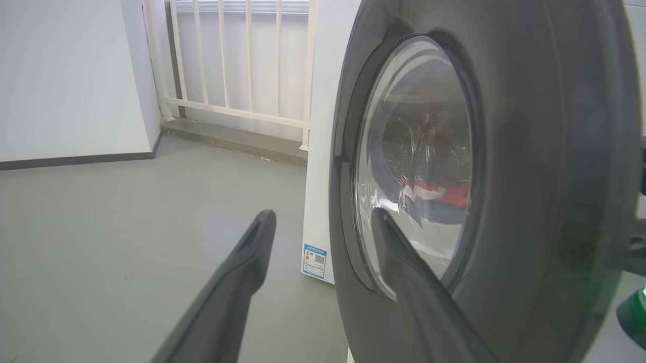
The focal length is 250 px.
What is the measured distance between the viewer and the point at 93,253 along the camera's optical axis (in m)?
0.780

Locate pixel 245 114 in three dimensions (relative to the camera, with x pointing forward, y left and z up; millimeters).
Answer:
(1439, 444, 358)

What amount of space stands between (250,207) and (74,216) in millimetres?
689

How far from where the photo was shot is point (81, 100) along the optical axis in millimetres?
1178

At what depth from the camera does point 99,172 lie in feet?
4.175

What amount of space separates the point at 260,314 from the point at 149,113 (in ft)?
4.406

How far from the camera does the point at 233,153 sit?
1.563 metres

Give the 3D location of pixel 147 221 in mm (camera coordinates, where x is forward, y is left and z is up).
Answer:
(950, 678, -175)

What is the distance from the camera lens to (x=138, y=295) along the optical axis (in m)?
0.655

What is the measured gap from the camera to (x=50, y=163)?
4.136ft

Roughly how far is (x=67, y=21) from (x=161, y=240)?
3.606 feet

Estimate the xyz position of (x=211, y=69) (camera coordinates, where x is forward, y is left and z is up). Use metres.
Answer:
(1.368, 0.615, 0.599)

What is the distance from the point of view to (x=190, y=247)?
0.837 metres

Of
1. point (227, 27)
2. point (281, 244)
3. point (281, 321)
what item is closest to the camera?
point (281, 321)

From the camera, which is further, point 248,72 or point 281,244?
point 248,72

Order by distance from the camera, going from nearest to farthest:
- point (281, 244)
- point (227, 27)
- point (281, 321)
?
point (281, 321) < point (281, 244) < point (227, 27)

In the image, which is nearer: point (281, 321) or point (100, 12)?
point (281, 321)

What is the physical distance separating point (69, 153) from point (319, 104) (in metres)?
1.547

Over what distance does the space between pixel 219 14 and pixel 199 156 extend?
0.784m

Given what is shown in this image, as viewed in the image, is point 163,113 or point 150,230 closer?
point 150,230

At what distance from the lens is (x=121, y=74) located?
118.5 centimetres

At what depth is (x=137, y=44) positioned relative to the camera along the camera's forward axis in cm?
121.9

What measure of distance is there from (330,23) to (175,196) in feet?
3.343
